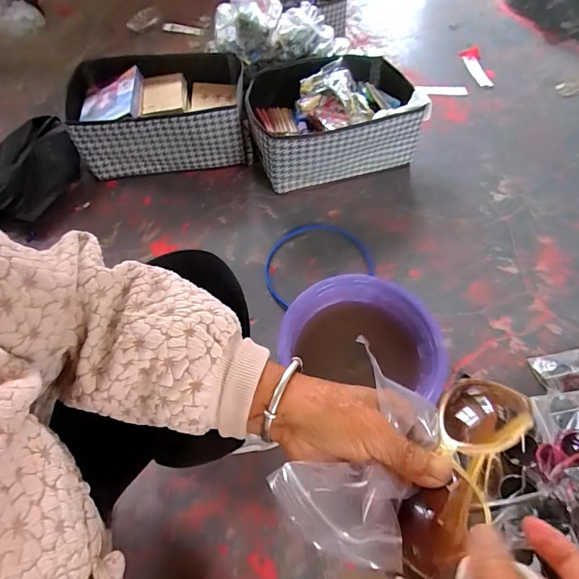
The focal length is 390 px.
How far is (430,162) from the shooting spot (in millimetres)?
1115

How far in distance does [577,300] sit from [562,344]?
0.483 ft

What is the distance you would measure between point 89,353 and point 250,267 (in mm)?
658

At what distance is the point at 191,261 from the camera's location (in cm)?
39.7

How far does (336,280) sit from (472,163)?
706 mm

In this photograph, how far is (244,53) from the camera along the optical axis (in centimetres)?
118.9

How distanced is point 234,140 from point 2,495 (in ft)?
3.090

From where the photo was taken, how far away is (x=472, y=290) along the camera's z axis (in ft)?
2.974

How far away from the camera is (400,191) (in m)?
1.033

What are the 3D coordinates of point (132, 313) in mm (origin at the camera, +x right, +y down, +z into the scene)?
(-110, 16, 276)

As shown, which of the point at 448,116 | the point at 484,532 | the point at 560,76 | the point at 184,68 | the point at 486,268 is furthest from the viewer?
the point at 560,76

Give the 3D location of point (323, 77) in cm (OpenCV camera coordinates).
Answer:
(9.7, -60.2, 105.8)

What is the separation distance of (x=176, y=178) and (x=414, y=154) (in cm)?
68.3

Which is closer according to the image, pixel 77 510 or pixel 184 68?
pixel 77 510

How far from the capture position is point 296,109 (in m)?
1.126

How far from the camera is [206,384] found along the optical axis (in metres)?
0.263

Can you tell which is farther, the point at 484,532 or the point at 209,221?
the point at 209,221

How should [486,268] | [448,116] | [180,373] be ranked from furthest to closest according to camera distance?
[448,116] > [486,268] > [180,373]

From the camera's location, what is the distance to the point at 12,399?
189 millimetres

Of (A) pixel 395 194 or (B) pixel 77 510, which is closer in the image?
(B) pixel 77 510

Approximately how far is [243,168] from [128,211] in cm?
33.2

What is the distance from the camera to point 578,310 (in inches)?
34.74

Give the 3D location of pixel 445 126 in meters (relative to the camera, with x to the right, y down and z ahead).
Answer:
(0.519, -0.546, 1.251)
